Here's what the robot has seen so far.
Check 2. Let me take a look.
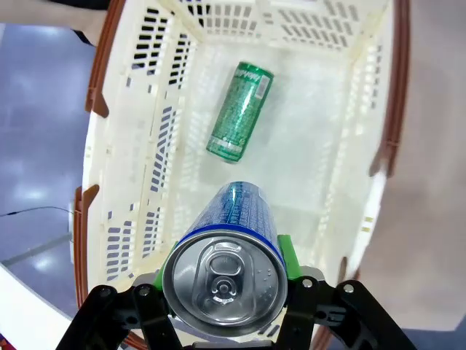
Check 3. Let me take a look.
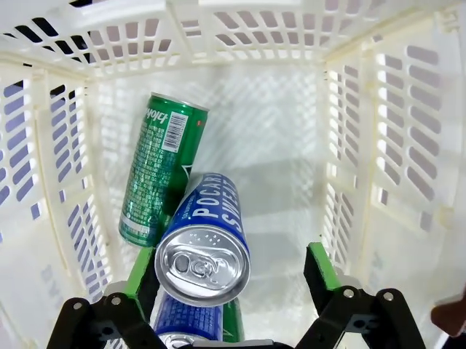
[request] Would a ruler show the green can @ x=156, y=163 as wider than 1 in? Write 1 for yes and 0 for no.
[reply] 1
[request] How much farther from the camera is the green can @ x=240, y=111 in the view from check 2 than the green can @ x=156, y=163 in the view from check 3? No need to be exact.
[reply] 5 in
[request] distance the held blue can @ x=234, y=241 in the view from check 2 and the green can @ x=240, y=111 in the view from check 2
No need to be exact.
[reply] ~10 in
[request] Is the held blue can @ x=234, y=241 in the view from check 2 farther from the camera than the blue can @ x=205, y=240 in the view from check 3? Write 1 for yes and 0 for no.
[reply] 0
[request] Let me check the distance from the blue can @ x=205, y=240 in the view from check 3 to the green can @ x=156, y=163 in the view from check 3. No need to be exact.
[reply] ~4 in
